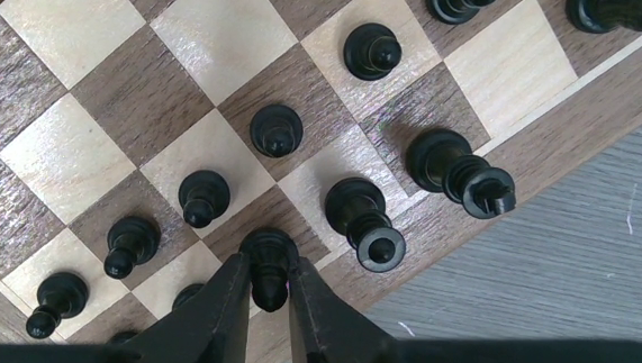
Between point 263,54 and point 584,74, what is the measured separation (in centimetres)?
9.6

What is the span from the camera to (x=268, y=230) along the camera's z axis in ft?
0.509

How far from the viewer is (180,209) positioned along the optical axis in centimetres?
15.0

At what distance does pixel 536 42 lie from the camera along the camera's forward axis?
15.0 cm

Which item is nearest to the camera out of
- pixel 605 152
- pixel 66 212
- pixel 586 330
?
pixel 66 212

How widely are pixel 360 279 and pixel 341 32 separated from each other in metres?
0.079

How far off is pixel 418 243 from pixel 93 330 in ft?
0.373

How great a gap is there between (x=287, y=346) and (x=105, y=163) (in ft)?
0.286

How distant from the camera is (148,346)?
7.6 centimetres

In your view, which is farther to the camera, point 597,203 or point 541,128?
point 597,203

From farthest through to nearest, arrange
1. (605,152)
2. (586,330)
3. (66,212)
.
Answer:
1. (586,330)
2. (605,152)
3. (66,212)

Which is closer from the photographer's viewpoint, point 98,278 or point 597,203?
point 98,278

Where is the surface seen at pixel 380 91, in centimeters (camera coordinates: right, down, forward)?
(1.7, -2.6, 14.8)

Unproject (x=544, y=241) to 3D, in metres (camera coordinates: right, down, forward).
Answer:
(0.087, 0.024, 0.197)

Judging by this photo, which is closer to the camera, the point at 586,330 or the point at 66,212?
the point at 66,212

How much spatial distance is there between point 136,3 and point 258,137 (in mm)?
50

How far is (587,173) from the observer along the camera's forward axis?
0.629 feet

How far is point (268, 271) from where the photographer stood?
141 mm

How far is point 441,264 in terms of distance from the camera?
195 millimetres

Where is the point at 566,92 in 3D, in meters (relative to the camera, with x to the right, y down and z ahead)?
(0.074, -0.027, 0.156)

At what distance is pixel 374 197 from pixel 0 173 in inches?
4.48

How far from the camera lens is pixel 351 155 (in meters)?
0.152

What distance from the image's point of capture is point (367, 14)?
142mm
